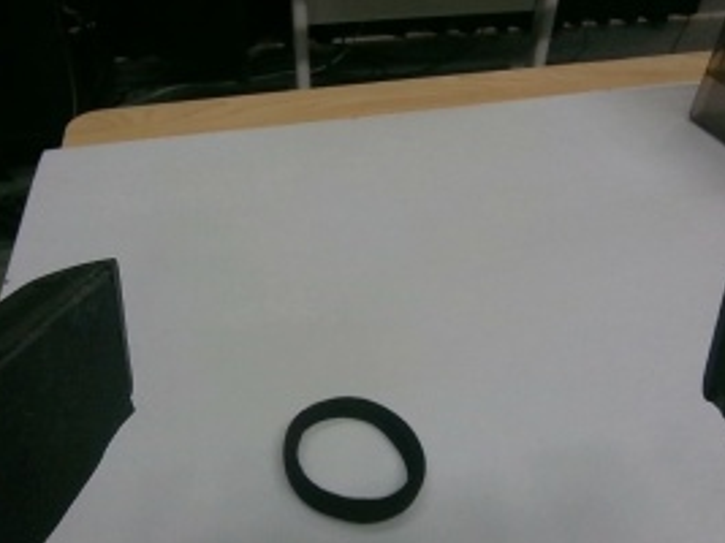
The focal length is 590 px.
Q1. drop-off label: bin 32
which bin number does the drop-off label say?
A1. the label says bin 32.

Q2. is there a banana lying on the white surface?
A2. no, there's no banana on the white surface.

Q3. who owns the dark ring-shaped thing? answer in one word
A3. unknown

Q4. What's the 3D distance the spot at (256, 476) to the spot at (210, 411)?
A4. They're about 3.5 cm apart.

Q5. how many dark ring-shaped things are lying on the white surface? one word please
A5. one

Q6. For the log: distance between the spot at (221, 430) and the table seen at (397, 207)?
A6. It comes to 16.2 cm.

